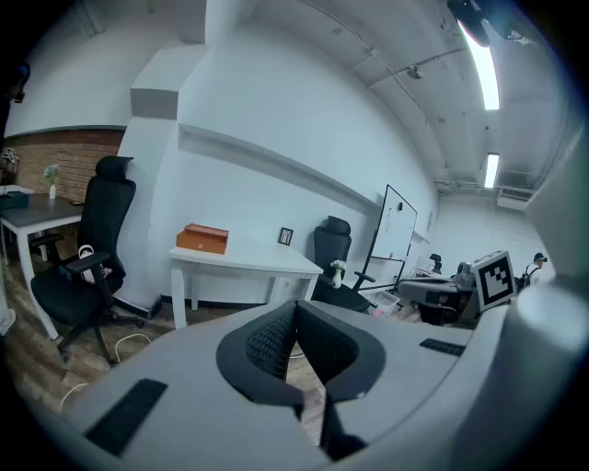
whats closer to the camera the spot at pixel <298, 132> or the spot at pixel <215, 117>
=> The spot at pixel <215, 117>
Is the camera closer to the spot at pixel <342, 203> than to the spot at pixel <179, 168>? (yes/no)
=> No
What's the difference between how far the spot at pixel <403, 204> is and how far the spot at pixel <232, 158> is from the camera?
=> 75.4cm
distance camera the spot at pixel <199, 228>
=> 76.0cm
